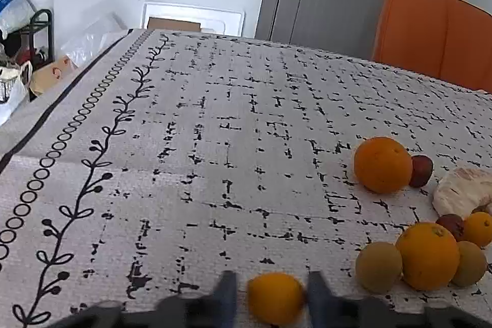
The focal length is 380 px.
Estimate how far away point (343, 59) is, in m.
0.535
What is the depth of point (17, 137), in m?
0.230
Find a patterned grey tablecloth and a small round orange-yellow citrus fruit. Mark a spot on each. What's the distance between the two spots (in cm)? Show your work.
Patterned grey tablecloth: at (187, 167), depth ≈ 24.0 cm
Small round orange-yellow citrus fruit: at (275, 299), depth ≈ 15.8 cm
Gap in the image plane ≈ 8.4 cm
Depth gap = 24.0 - 15.8 = 8.2 cm
Distance = √(gap in the image plane² + depth gap²) = √(8.4² + 8.2²) = 11.7 cm
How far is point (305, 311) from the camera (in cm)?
17.1
